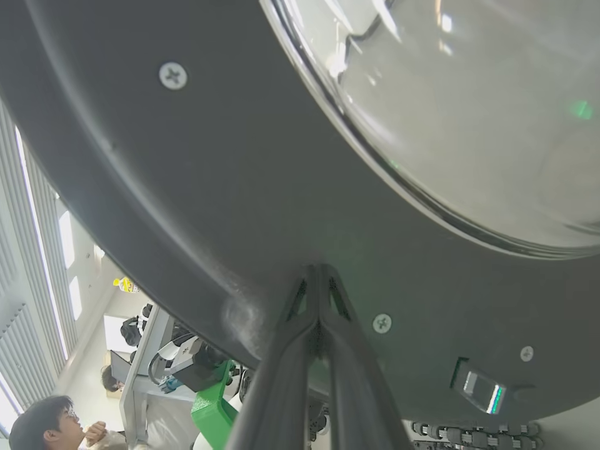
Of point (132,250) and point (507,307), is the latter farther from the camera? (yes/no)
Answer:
yes
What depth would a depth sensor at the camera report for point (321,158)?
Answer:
That's 10.9 cm.
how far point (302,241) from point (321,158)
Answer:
Approximately 3.0 cm.
